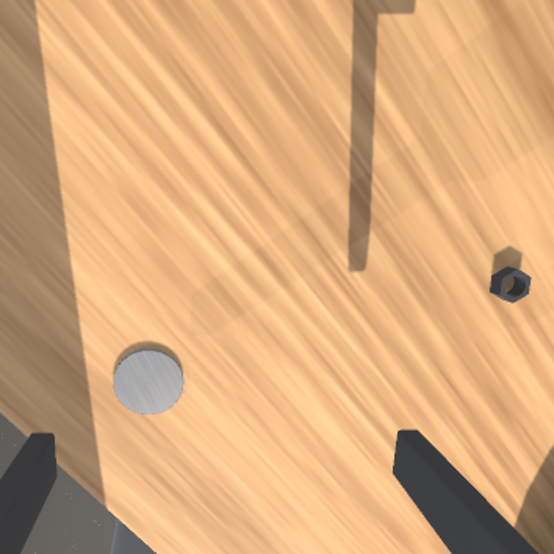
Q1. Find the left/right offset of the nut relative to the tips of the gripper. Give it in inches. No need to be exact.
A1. Right: 4 inches.

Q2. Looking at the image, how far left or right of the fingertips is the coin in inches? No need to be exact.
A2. Left: 1 inch.

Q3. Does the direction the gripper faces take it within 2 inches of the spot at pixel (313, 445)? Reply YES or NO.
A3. YES.

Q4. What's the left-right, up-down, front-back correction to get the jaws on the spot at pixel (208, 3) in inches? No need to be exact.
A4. Left: 0 inches, up: 4 inches and forward: 1 inch.

